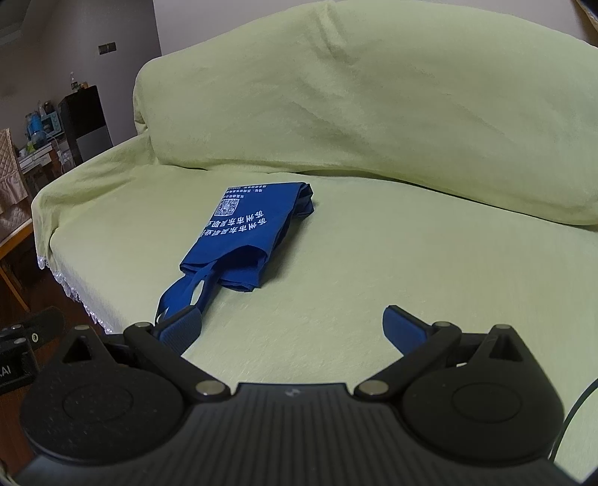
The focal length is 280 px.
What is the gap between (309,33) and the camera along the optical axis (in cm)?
53.6

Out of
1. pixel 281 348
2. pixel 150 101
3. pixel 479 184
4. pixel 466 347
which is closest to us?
pixel 466 347

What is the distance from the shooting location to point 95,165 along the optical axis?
0.95 meters

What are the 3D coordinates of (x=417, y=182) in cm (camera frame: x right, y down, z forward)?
(30.3, -13.6, 62.2)

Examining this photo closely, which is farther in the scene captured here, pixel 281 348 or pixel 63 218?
pixel 63 218

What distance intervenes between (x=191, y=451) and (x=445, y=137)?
0.62m

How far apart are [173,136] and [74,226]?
20.51 inches

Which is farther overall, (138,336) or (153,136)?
(153,136)

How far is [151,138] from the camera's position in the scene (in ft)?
3.54

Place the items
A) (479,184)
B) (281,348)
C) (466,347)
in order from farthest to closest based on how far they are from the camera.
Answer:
(479,184) → (281,348) → (466,347)

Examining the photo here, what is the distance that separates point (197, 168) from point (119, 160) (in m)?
0.43

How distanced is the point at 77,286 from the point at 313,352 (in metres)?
0.73

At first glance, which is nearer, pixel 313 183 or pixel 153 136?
pixel 313 183

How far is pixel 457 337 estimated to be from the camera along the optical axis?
77 mm

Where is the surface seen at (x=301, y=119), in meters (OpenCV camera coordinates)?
(0.023, -0.306, 0.672)

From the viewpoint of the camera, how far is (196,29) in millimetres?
989

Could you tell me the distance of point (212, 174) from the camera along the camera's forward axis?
90.1cm

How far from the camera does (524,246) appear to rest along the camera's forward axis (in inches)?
15.25

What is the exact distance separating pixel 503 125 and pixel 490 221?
0.20 meters

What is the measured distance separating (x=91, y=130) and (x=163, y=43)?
4.375 feet

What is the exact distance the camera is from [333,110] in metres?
0.61

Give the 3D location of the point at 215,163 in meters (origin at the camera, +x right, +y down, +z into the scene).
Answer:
(-0.270, -0.258, 0.920)

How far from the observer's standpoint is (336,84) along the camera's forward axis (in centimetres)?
57.4
